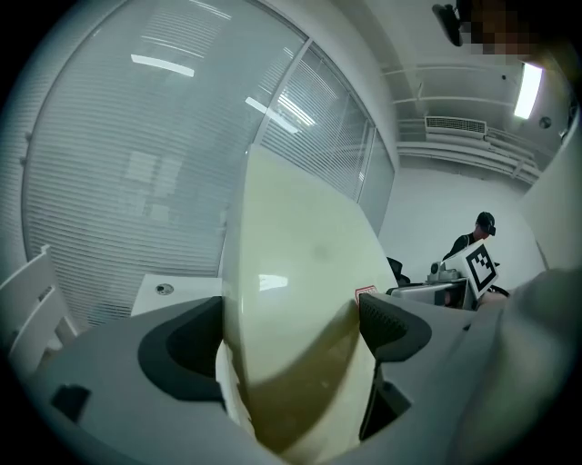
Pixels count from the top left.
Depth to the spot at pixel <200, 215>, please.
The depth is 50.0 centimeters.
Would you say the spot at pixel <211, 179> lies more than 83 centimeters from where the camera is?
no
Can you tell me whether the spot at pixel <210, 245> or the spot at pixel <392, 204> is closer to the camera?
The spot at pixel <210, 245> is nearer.
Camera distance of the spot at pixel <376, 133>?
Somewhere near 117.6 centimeters.
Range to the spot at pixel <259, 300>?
Somewhere near 6.6 centimeters.
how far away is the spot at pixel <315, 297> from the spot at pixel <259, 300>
Best guess: 4.0 centimeters.
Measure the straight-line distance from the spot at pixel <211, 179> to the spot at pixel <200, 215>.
That's roughly 15.5 centimeters.
